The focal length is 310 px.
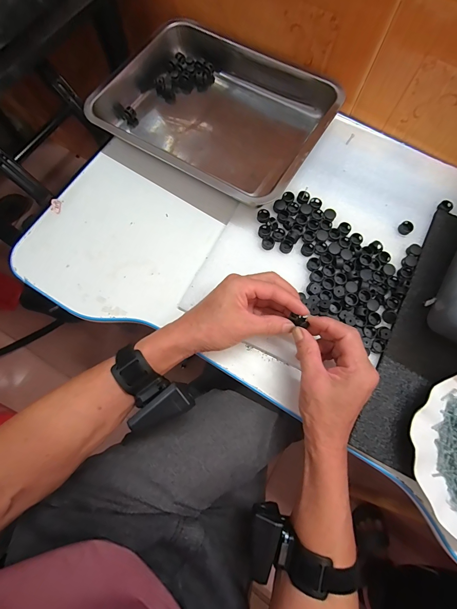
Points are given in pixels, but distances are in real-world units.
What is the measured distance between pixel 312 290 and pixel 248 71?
1.275ft

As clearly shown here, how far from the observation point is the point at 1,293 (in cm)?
101.2

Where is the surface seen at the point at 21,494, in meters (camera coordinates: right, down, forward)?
(-0.195, 0.179, 0.290)

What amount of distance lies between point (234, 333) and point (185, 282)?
121 millimetres

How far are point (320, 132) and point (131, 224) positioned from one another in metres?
0.284

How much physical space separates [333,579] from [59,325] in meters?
1.047

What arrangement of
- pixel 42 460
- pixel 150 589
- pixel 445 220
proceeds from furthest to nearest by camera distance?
pixel 445 220 → pixel 150 589 → pixel 42 460

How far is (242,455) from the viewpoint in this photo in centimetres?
38.4

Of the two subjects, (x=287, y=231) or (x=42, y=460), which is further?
(x=287, y=231)

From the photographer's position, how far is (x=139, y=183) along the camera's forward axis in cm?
45.7

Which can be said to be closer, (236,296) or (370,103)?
(236,296)

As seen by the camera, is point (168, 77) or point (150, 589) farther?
point (168, 77)

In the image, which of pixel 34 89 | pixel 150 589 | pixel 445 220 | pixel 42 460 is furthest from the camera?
pixel 34 89

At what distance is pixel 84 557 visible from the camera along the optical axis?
0.301 m

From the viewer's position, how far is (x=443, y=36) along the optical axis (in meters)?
0.360

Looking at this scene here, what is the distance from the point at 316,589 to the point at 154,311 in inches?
13.07

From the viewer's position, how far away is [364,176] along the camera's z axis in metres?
0.452

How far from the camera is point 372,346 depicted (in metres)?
0.373

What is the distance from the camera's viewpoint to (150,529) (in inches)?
13.59

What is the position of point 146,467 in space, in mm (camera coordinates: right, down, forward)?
(-99, 196, 371)

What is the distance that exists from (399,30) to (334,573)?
1.997 ft

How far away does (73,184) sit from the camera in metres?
0.454

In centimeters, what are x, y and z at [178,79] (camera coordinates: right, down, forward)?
(-8.1, -36.4, 49.7)
